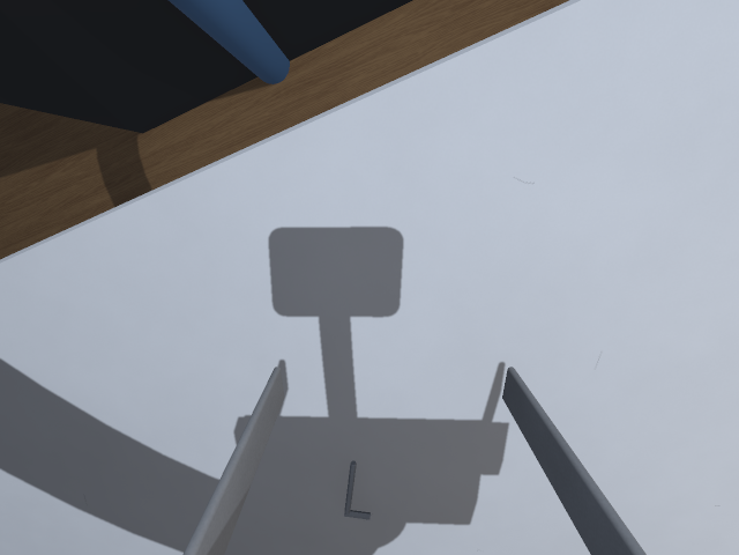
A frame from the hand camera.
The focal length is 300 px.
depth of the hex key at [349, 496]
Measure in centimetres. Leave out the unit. 17.9
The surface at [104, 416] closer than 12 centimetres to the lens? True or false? False
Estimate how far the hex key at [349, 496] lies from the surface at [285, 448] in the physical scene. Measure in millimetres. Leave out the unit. 49
